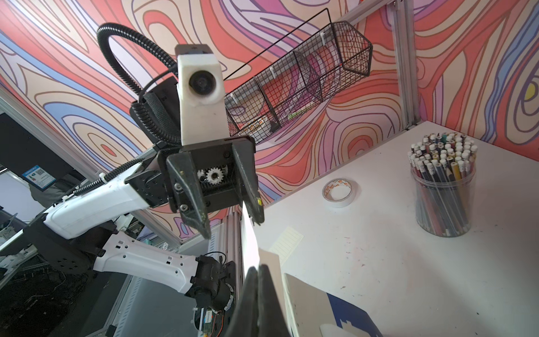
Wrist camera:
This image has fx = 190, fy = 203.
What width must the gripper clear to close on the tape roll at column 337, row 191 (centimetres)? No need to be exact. approx. 9 cm
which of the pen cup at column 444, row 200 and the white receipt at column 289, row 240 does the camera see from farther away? the white receipt
